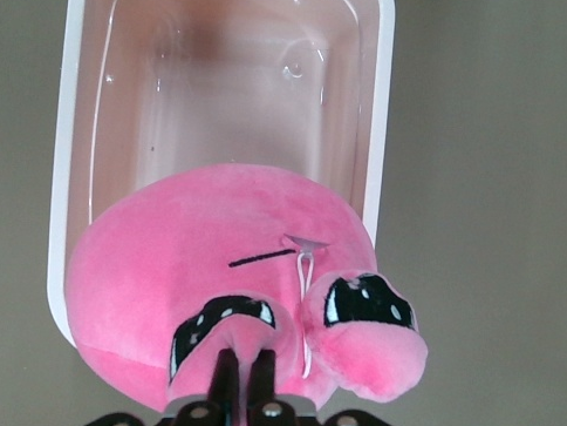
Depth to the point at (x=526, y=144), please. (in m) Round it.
about 0.49 meters
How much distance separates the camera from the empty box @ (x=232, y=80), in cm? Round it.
about 46 centimeters
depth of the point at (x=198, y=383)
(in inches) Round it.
about 6 inches
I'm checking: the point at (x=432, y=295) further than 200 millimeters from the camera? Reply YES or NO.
YES
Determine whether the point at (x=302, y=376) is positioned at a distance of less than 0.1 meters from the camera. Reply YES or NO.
NO
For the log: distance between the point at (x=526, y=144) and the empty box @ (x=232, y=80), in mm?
about 319 millimeters
